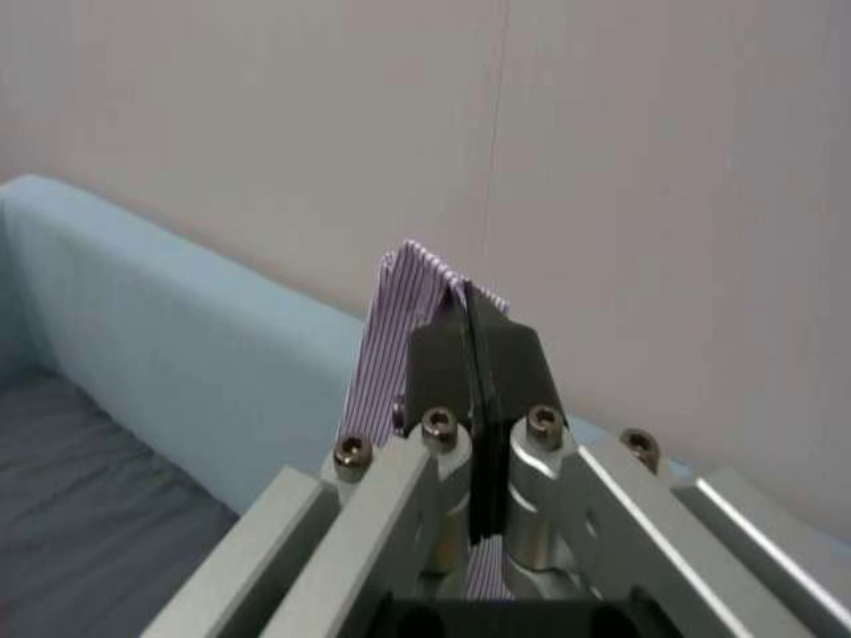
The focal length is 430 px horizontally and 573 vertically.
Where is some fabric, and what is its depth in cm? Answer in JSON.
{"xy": [222, 366], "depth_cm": 79.8}
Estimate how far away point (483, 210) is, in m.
0.612
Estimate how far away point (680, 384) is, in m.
0.555
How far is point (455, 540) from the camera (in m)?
0.093
